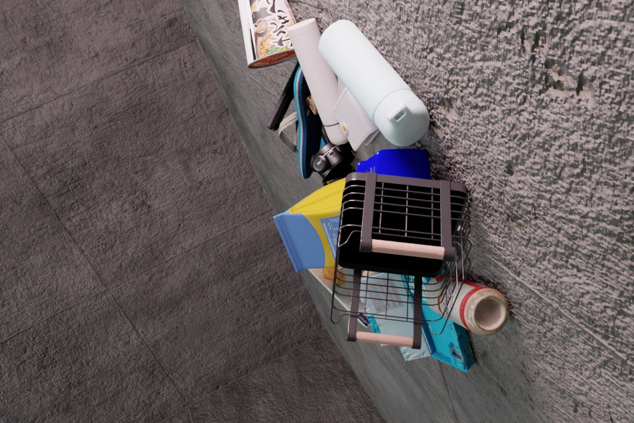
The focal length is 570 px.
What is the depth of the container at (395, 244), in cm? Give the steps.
Opposite edges: (401, 176), (401, 346)
Real size across the line of sight ≈ 23.0 cm
Size in pixels = 346 - 176 = 170 px
Distance from the camera = focal length * real size / size in pixels = 570 * 23.0 / 170 = 77.1 cm
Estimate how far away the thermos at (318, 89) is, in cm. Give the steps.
Opposite edges: (300, 21), (343, 143)
Real size across the line of sight ≈ 23.3 cm
Size in pixels = sqrt((343 - 300)^2 + (143 - 21)^2) = 129 px
Distance from the camera = focal length * real size / size in pixels = 570 * 23.3 / 129 = 103.0 cm
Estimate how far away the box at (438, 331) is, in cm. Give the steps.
Opposite edges: (370, 275), (467, 371)
Real size across the line of sight ≈ 25.2 cm
Size in pixels = sqrt((467 - 370)^2 + (371 - 275)^2) = 136 px
Distance from the camera = focal length * real size / size in pixels = 570 * 25.2 / 136 = 105.6 cm
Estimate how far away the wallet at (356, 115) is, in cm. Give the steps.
Opposite edges: (337, 81), (376, 136)
Real size across the line of sight ≈ 11.3 cm
Size in pixels = sqrt((376 - 337)^2 + (136 - 81)^2) = 67 px
Distance from the camera = focal length * real size / size in pixels = 570 * 11.3 / 67 = 96.1 cm
